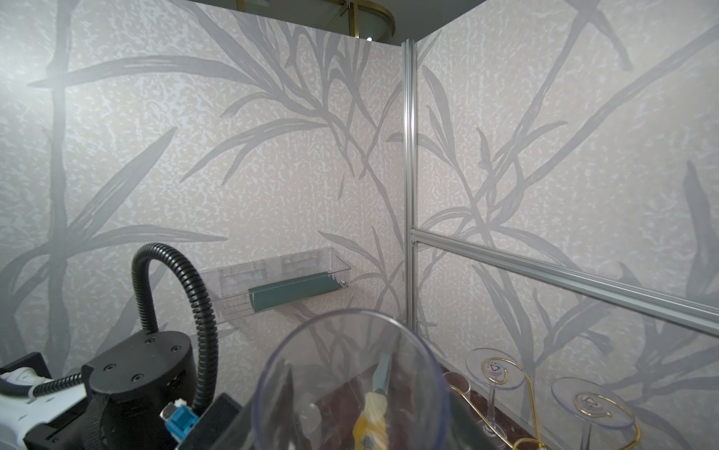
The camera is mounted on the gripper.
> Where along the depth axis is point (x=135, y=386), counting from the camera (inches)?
6.4 inches
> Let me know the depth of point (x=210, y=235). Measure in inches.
23.3 inches
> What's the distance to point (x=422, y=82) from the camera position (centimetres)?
75.2 centimetres
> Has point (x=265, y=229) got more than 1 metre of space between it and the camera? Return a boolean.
false
